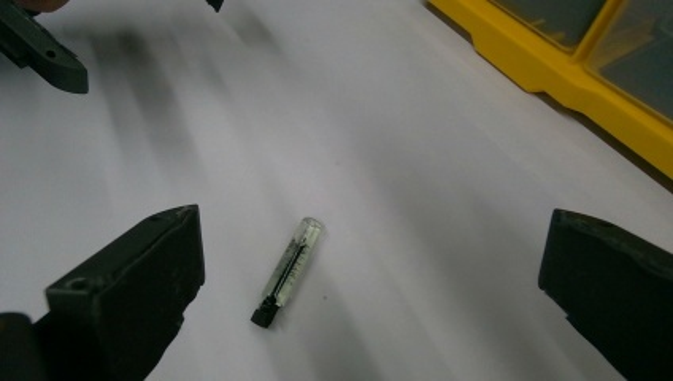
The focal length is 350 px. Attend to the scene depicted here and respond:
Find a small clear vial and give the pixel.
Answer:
[291,269]

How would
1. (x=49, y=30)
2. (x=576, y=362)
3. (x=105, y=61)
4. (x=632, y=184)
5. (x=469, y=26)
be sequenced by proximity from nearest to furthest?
(x=576, y=362) → (x=632, y=184) → (x=469, y=26) → (x=105, y=61) → (x=49, y=30)

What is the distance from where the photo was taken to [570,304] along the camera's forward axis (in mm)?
82

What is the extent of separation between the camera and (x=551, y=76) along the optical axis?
19.4 cm

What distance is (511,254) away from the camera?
159mm

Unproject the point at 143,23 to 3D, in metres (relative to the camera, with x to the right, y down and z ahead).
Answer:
(-0.154, -0.135, 0.275)

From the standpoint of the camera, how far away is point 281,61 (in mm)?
242

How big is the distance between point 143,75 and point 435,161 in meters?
0.21

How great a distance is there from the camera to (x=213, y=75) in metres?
0.24

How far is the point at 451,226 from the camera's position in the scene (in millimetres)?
168

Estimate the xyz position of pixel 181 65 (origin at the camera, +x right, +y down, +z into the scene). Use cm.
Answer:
(-11.0, -9.0, 24.5)

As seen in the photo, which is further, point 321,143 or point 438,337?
point 321,143

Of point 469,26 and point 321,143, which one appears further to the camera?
point 469,26

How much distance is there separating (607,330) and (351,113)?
0.544ft

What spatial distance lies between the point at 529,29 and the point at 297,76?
0.482ft

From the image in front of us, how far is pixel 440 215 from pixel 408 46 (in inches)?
5.27

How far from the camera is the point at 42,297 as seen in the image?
160 mm

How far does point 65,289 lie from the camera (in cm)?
5.3
